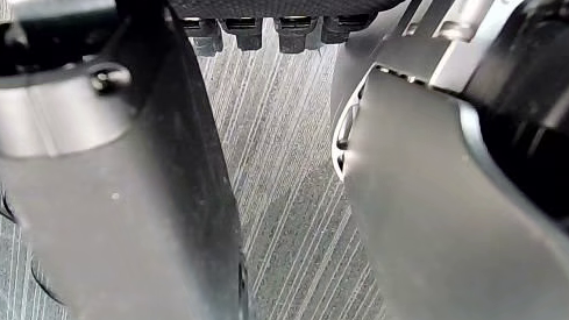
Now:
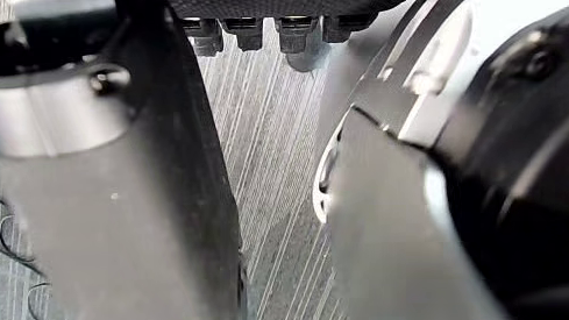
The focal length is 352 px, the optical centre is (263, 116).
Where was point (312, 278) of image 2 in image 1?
[309, 253]
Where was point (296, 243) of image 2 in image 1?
[294, 219]
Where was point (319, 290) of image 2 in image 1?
[315, 264]
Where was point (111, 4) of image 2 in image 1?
on the gripper
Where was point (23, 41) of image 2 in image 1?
on the gripper
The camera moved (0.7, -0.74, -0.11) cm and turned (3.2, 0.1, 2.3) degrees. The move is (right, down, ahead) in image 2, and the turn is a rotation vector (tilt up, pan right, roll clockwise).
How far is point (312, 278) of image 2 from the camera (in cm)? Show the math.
Same point in image 1: (309, 253)
Lens distortion: small
With the camera's turn undone = (309, 253) rotated by (-3.2, -0.1, -2.3) degrees = (315, 274)
Shift in y = 274 − 278 = -4 px, too small to triangulate
Estimated depth ≈ 71.6 cm
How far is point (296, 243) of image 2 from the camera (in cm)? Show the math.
Same point in image 1: (294, 219)
Lens distortion: small
With the camera's turn undone = (294, 219) rotated by (-3.2, -0.1, -2.3) degrees = (299, 239)
Shift in y = 239 − 243 = -4 px, too small to triangulate
Estimated depth ≈ 70.0 cm
